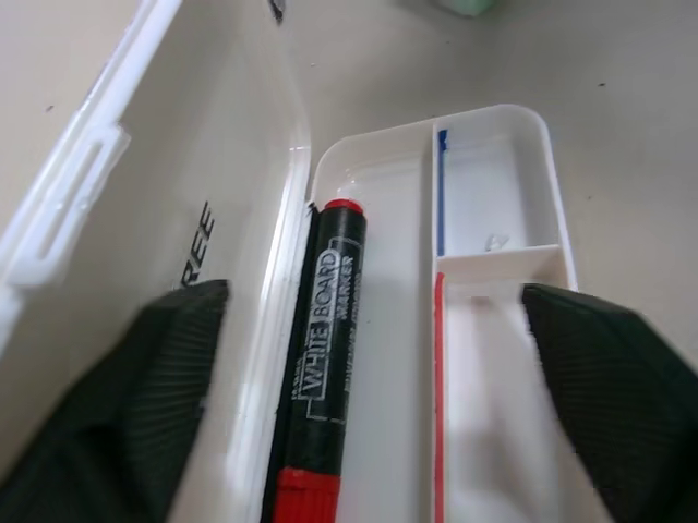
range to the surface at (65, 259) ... 6 cm
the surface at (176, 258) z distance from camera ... 10 cm
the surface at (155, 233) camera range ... 9 cm
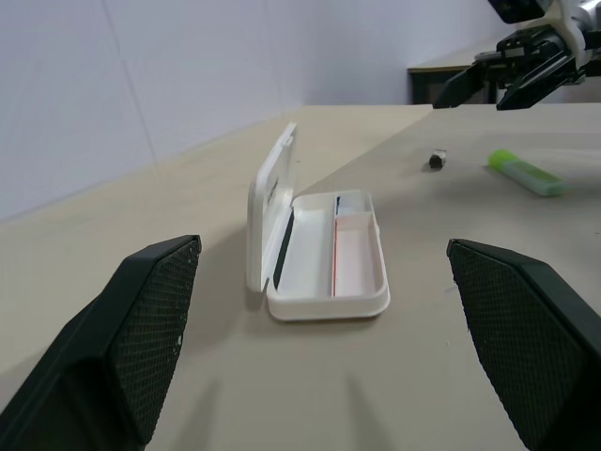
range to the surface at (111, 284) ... 7 cm
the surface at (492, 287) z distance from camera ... 8 cm
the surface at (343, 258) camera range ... 34 cm
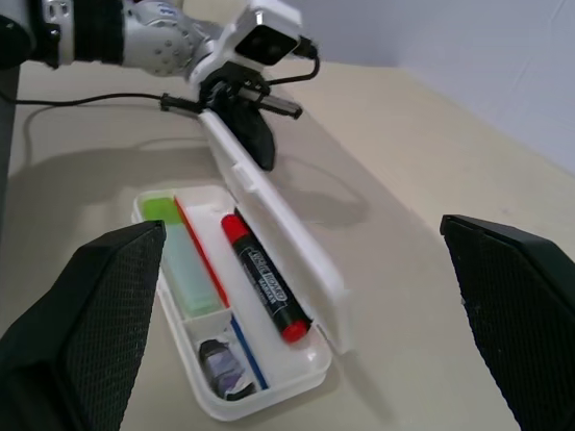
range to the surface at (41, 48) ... 31 cm
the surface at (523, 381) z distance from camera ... 7 cm
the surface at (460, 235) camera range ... 9 cm
